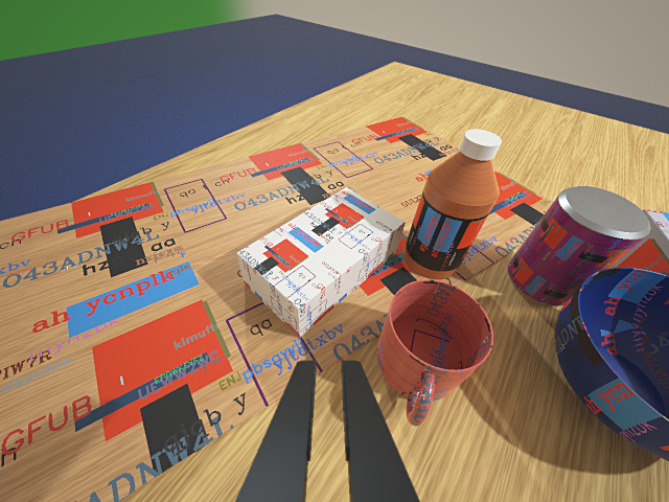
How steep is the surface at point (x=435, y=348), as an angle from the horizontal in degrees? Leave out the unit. 0
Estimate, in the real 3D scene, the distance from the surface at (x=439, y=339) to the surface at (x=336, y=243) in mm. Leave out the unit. 137
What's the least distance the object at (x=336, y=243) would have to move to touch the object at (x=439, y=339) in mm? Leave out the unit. 53
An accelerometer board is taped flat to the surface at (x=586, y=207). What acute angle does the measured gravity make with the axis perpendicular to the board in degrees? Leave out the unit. 0
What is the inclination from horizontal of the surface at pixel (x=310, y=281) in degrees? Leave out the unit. 0
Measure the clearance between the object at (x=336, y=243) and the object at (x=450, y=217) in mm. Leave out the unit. 8
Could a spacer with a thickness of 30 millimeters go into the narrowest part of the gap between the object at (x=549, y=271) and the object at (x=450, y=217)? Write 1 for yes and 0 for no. 1
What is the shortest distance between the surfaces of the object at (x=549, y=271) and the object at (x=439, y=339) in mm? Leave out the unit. 114
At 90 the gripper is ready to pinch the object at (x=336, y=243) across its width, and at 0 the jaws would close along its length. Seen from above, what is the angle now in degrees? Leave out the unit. 46
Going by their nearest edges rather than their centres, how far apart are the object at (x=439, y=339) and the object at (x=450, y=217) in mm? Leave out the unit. 60
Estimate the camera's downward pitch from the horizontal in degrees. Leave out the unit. 47
